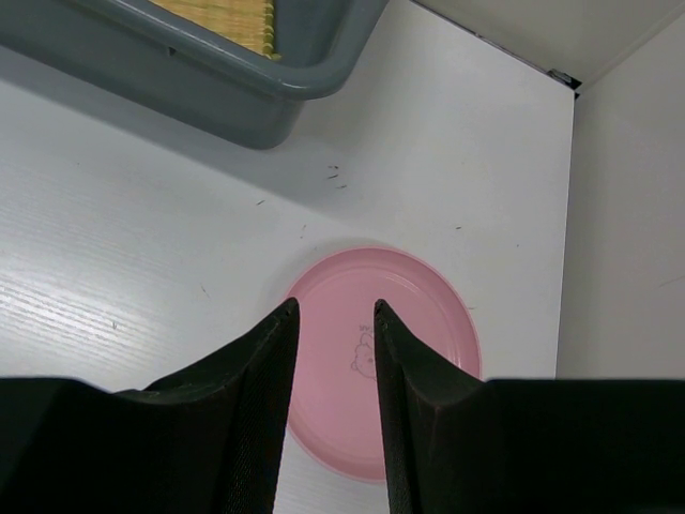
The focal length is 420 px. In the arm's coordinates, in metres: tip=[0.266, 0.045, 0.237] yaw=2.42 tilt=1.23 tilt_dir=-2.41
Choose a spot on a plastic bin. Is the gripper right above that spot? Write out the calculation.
Plastic bin: at (130, 47)
Going straight down, the gripper lands at: (265, 363)
Offset right in the image ~ -0.122 m
Offset up in the image ~ 0.205 m
Image right, in the arm's axes = (cos(yaw), sin(yaw)) = (cos(2.42), sin(2.42)) = (-0.751, 0.661)
Image up, in the arm's axes = (-sin(yaw), cos(yaw)) = (-0.661, -0.751)
Move = offset right * image right + offset up * image up = -0.122 * (-0.751, 0.661) + 0.205 * (-0.661, -0.751) = (-0.044, -0.235) m
New position = tip + move = (0.266, 0.045) + (-0.044, -0.235) = (0.222, -0.190) m
Length of the move = sqrt((-0.044)**2 + (-0.235)**2) = 0.239 m
Lined up (within 0.02 m)? 0.239 >= 0.02, so no
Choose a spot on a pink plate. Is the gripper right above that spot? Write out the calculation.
Pink plate: at (334, 420)
Going straight down, the gripper lands at: (265, 363)
Offset right in the image ~ 0.061 m
Offset up in the image ~ -0.045 m
Image right, in the arm's axes = (cos(yaw), sin(yaw)) = (cos(2.42), sin(2.42)) = (-0.751, 0.661)
Image up, in the arm's axes = (-sin(yaw), cos(yaw)) = (-0.661, -0.751)
Move = offset right * image right + offset up * image up = 0.061 * (-0.751, 0.661) + (-0.045) * (-0.661, -0.751) = (-0.016, 0.074) m
New position = tip + move = (0.266, 0.045) + (-0.016, 0.074) = (0.250, 0.119) m
Length of the move = sqrt((-0.016)**2 + 0.074**2) = 0.076 m
Lined up (within 0.02 m)? 0.076 >= 0.02, so no
